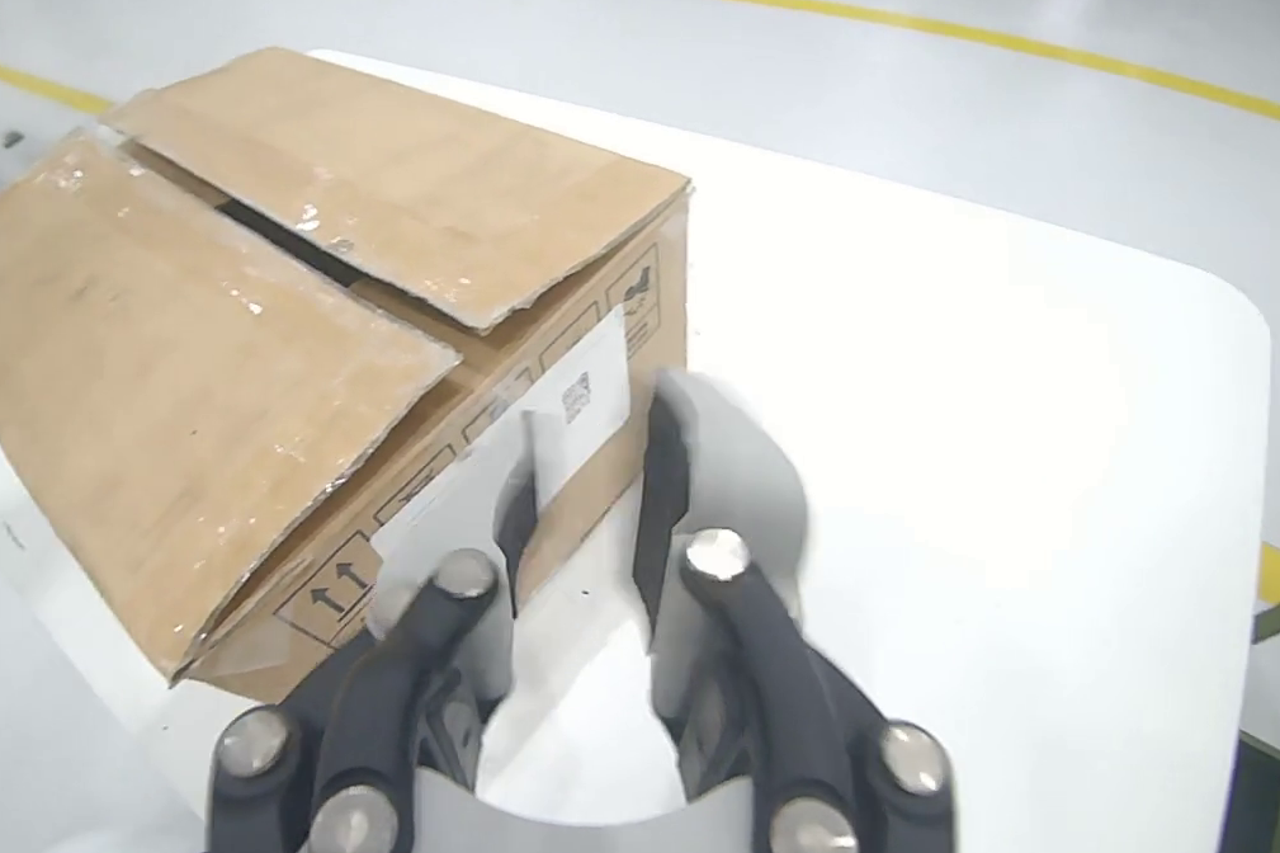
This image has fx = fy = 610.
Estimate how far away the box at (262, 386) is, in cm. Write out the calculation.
Real size ≈ 24.2 cm
Edge pixels: (47, 515), (639, 162)
Apparent size = √((639 - 47)² + (515 - 162)²) = 689 px
Distance = focal length · real size / apparent size = 610 · 24.2 / 689 = 21.4 cm
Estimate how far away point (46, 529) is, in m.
0.384
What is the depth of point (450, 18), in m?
2.168
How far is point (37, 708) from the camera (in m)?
0.907
